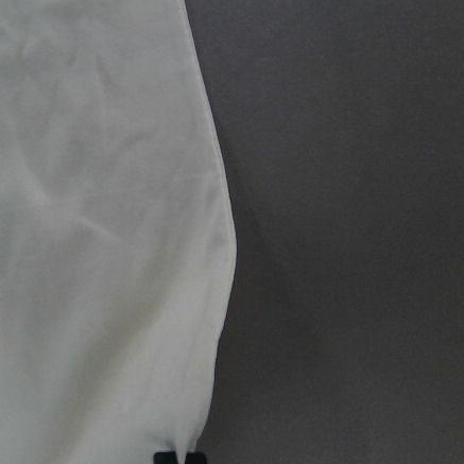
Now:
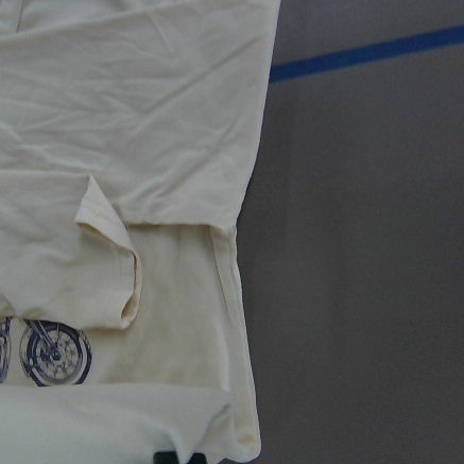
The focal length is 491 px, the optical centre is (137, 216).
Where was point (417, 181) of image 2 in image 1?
out of view
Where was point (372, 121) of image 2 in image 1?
out of view
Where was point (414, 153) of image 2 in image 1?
out of view
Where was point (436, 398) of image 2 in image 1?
out of view
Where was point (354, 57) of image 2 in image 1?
out of view
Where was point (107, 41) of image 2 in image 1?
out of view
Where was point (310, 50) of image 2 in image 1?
out of view
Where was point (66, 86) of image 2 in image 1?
out of view
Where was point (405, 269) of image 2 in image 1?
out of view
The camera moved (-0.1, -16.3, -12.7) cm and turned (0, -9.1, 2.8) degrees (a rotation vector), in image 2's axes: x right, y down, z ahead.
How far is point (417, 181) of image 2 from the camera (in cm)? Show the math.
Same point in image 1: out of view, so can't triangulate
Estimated depth ≈ 29.2 cm
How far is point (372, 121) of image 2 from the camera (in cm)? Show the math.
Same point in image 1: out of view, so can't triangulate
Estimated depth ≈ 29.8 cm
